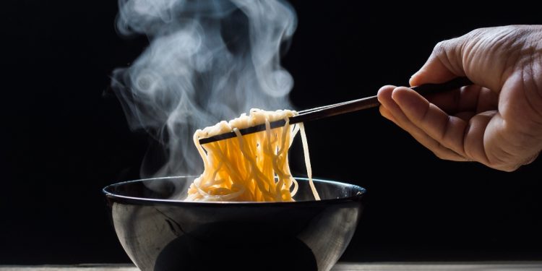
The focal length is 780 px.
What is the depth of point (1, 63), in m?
0.837
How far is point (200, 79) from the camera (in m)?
0.830
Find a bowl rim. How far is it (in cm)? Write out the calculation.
Position in the image: (228, 203)
Endpoints: (102, 192), (362, 194)
Span in the image = √((362 - 102)² + (194 - 192)²) = 260 px
True span ≈ 17.5 cm
Distance = focal length · true span / span in the image = 780 · 17.5 / 260 = 52.5 cm
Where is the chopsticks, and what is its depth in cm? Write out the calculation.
Position in the image: (340, 109)
Endpoints: (201, 139), (470, 81)
Span in the image = √((470 - 201)² + (139 - 81)²) = 275 px
True span ≈ 22.2 cm
Distance = focal length · true span / span in the image = 780 · 22.2 / 275 = 63.0 cm
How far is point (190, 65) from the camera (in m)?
0.825
